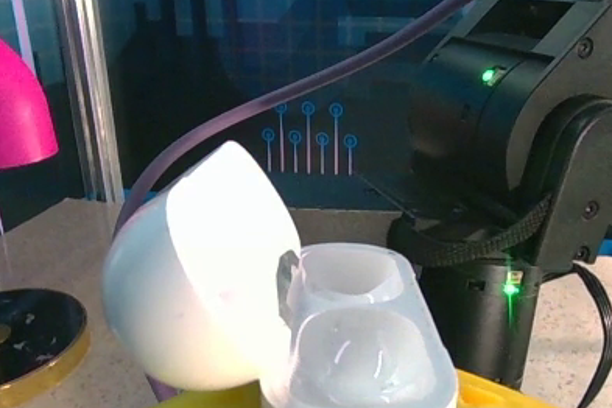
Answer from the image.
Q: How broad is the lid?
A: 2.1 centimeters
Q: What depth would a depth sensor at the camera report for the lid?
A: 6.0 centimeters
